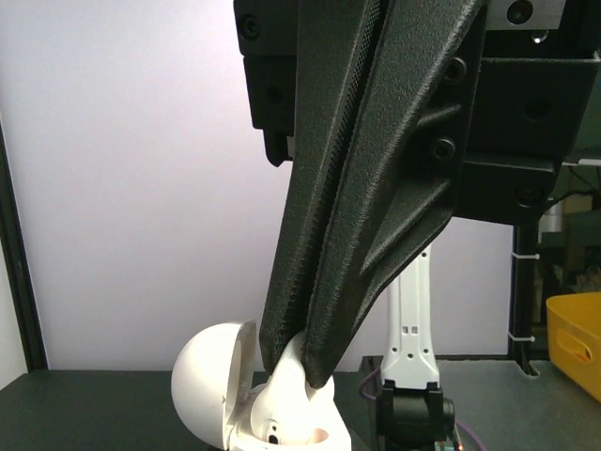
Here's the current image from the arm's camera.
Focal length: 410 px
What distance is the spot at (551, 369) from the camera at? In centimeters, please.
74.8 cm
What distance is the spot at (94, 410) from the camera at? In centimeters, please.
69.8 cm
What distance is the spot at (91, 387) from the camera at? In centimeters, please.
77.1 cm
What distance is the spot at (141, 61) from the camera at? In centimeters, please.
76.1 cm
